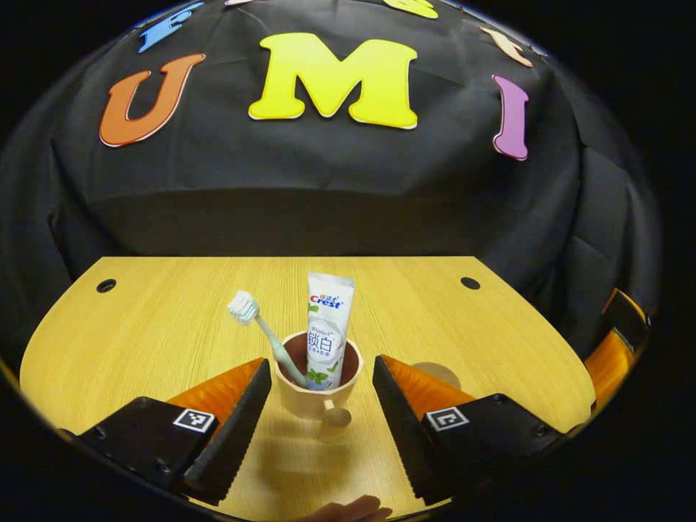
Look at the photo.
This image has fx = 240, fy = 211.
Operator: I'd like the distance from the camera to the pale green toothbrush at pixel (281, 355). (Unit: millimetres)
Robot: 147
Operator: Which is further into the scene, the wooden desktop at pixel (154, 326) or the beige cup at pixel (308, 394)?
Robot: wooden desktop
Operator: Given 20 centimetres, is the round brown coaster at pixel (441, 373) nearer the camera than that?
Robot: no
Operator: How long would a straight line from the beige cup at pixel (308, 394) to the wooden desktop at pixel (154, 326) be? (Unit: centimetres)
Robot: 26.0
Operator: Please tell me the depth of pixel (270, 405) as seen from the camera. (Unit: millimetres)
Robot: 182
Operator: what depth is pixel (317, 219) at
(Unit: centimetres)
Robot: 43.1
